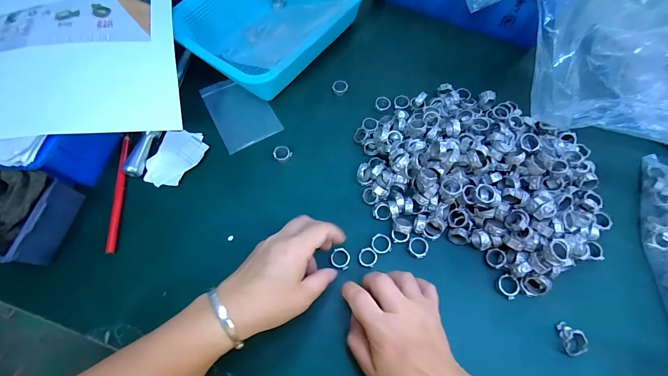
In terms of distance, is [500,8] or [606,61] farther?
[500,8]

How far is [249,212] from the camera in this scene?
14.44 inches

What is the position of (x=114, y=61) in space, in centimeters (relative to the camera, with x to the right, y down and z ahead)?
(-24.9, -14.4, 33.9)

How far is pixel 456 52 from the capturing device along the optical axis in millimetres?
468

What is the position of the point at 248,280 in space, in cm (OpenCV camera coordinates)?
(-7.0, 7.6, 24.6)

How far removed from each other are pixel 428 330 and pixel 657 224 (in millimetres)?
304

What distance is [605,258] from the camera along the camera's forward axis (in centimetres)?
33.2

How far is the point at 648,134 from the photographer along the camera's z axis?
0.381 metres

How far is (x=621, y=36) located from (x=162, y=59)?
0.523 metres

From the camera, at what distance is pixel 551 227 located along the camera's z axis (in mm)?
311

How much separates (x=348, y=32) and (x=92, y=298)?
0.498m

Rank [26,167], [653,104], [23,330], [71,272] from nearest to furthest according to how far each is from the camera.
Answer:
[26,167]
[71,272]
[653,104]
[23,330]

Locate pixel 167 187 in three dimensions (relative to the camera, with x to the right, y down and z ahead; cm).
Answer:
(-21.0, 0.0, 37.6)

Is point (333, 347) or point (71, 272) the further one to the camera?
point (71, 272)

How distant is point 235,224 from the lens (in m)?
0.360

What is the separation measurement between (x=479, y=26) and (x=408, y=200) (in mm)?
319

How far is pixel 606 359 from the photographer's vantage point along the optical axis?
0.973 feet

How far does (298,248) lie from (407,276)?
114 millimetres

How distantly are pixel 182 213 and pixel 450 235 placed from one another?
319mm

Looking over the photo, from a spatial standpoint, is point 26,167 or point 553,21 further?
point 553,21

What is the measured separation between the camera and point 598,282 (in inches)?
12.80

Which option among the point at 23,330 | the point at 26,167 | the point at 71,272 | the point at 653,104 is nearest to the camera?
the point at 26,167

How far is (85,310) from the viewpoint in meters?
0.326
